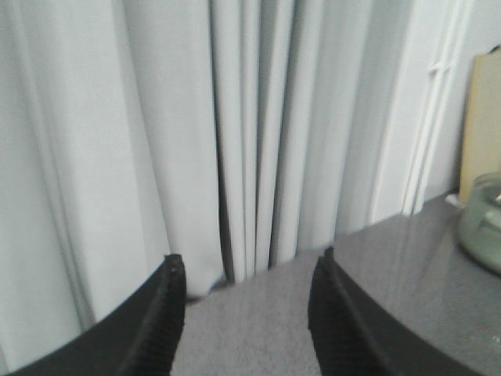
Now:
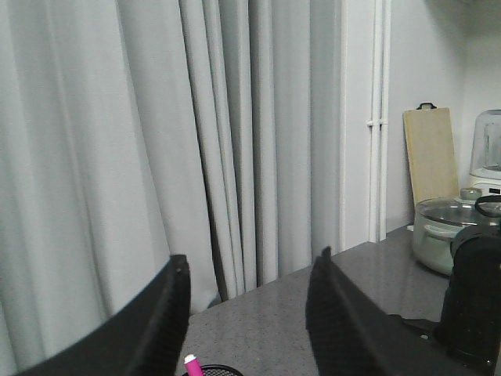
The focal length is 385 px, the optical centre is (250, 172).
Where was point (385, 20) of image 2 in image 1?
out of view
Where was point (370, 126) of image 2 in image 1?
[433, 72]
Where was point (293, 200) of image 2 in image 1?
[325, 166]
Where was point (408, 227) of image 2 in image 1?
[448, 197]
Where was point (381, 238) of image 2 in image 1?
[416, 210]
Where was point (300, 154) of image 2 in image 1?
[342, 109]
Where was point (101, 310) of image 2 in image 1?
[73, 305]
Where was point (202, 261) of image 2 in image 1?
[206, 239]
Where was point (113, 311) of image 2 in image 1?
[90, 305]
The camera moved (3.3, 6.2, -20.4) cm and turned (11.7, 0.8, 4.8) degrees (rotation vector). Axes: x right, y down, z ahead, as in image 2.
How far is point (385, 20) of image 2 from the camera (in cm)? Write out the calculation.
In image 1: out of view, so can't triangulate
Estimated depth ≈ 104.2 cm
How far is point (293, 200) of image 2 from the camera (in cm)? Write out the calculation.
In image 1: (325, 166)
Lens distortion: small
With the camera's turn undone = (325, 166) rotated by (-11.7, -0.8, -4.8) degrees = (323, 239)
Parallax in y = 239 - 200 = 39 px
Pixels from centre = 239 - 172 = 67 px
Depth = (focal length · move down - pixels from centre · move ahead) / parallax = (385 · 6.2 - 67 · (-20.4)) / 39 = (2387 - (-1366.8)) / 39 = 3753.8 / 39 = 96.3 cm
